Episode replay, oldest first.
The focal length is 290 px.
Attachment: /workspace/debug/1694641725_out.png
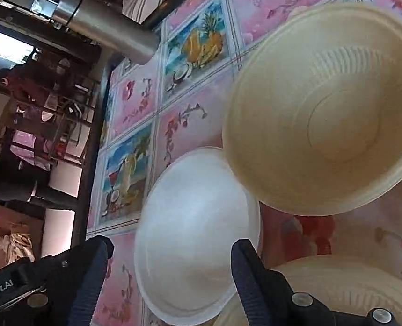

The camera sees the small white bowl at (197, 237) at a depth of 254 mm.
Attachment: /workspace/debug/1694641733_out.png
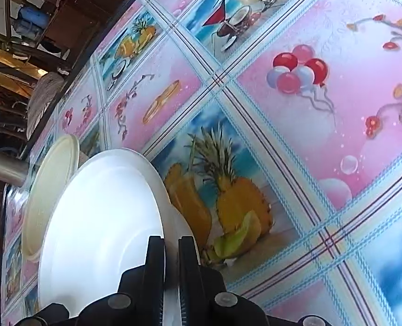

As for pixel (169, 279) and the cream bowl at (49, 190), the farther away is the cream bowl at (49, 190).
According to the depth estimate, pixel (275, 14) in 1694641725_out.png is 272 mm from the camera.
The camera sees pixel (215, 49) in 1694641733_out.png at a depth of 242 mm.
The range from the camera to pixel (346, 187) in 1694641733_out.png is 131 mm.
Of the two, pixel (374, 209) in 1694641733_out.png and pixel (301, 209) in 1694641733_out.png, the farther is pixel (301, 209) in 1694641733_out.png.
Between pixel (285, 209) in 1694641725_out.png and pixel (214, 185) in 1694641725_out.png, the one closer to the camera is pixel (285, 209) in 1694641725_out.png.
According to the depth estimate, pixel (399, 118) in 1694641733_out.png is 121 mm from the camera.
